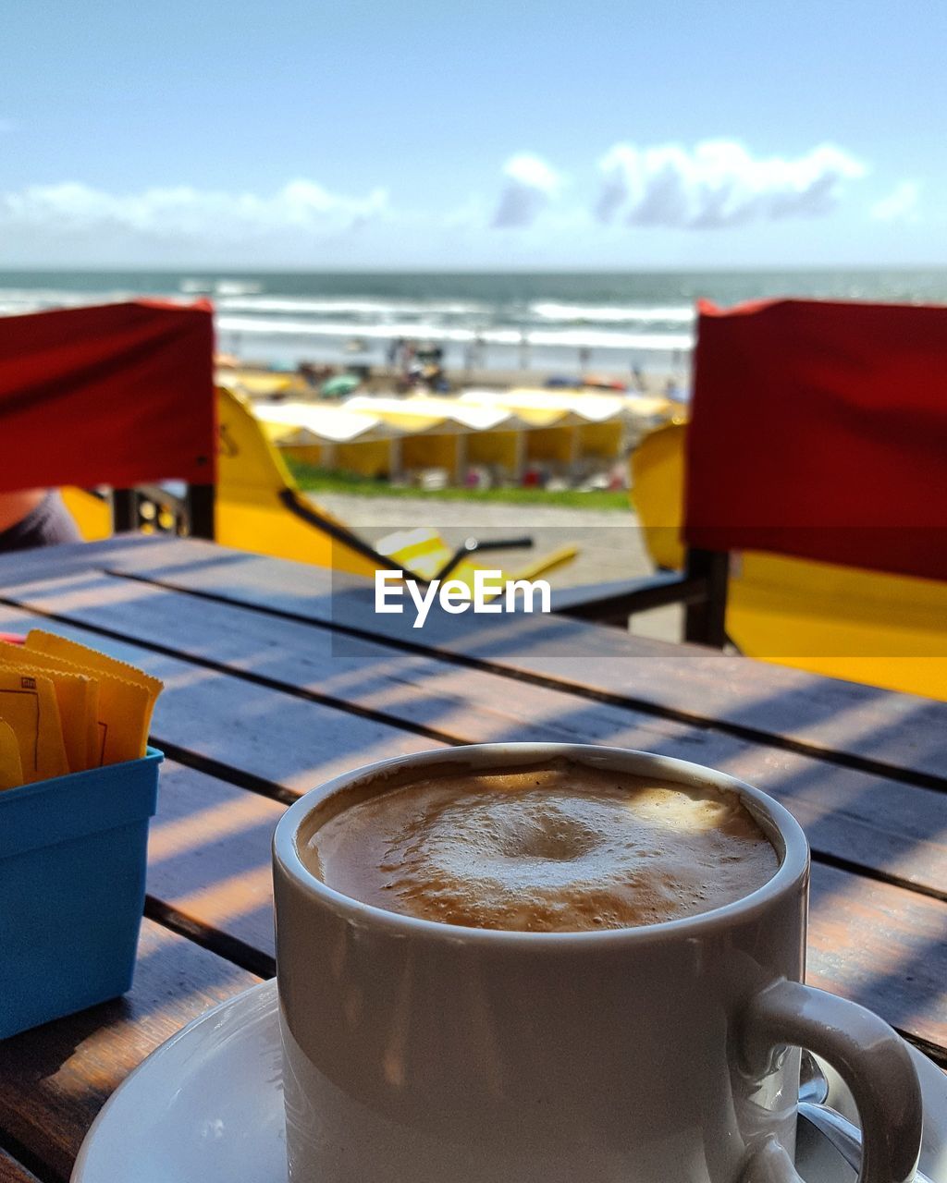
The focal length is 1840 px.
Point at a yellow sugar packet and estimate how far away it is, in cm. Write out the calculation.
Location: (92, 659)
Edges: (28, 633), (164, 688)
Size in the image = √((164 - 28)² + (688 - 633)²) = 147 px
True size ≈ 3.5 cm
Distance from the camera = focal length × true size / size in the image = 1840 × 3.5 / 147 = 43.8 cm
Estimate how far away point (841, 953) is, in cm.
44.9
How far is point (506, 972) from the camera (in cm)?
37.7
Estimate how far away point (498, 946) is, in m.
0.38
